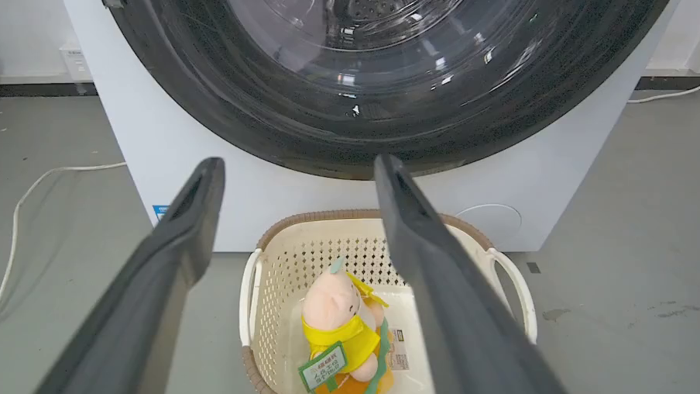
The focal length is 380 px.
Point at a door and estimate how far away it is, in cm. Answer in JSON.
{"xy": [359, 124], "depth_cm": 40.2}
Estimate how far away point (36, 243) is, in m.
0.689
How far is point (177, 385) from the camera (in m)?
0.491
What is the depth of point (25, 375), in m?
0.508
